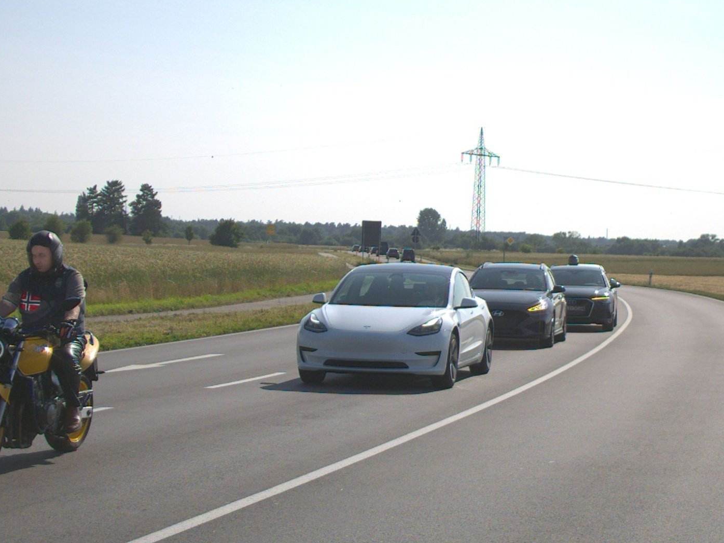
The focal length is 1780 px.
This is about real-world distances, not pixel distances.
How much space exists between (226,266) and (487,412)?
4699 cm

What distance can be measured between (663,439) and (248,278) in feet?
170

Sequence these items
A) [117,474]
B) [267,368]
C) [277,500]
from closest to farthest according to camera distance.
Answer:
[277,500] → [117,474] → [267,368]

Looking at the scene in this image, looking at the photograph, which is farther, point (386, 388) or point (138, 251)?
point (138, 251)

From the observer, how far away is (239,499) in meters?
10.9

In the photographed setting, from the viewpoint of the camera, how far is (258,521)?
1010cm

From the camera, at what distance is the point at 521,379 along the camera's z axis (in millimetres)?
22407

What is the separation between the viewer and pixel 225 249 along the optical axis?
220 feet

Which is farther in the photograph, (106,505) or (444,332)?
(444,332)

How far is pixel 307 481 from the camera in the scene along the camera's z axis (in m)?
12.0

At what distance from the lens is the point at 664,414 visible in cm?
1789

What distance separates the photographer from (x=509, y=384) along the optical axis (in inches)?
844

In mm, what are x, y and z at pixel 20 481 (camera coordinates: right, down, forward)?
(-2244, 1368, 11672)

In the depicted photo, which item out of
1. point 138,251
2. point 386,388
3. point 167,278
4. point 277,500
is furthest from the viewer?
point 138,251

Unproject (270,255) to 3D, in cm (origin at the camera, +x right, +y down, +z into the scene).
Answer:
(-370, -63, 7169)

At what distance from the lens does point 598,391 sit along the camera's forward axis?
67.9ft

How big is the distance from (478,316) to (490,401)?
3015mm

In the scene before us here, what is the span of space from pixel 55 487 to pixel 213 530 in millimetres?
1954

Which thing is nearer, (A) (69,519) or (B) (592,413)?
(A) (69,519)

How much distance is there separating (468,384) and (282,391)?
248 centimetres

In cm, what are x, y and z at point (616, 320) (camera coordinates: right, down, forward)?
(562, 107, 3920)

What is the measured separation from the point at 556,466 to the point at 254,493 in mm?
2904

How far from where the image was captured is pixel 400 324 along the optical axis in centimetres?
2063
